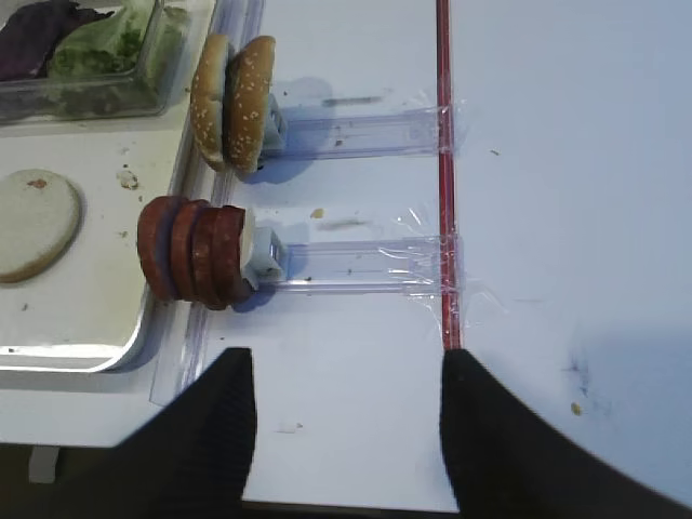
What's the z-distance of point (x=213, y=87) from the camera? 32 cm from the camera.
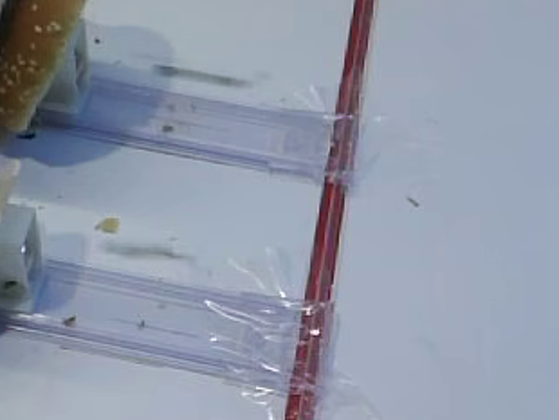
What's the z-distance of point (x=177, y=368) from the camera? 32 cm from the camera.
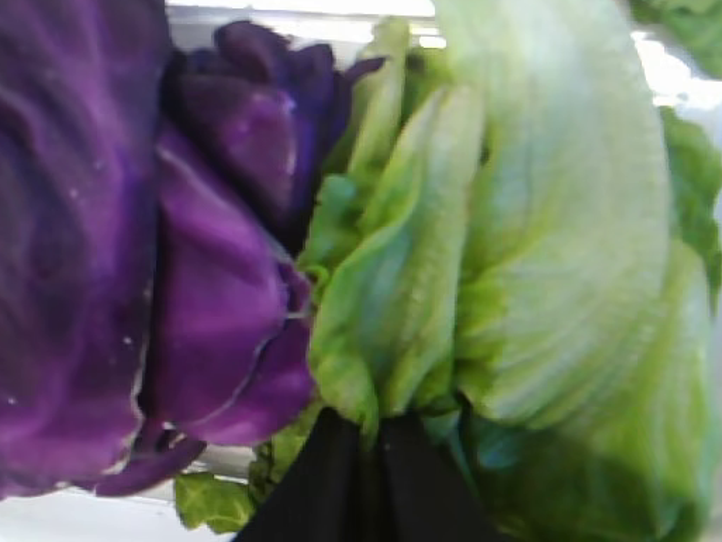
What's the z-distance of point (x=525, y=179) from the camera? 11 cm from the camera.
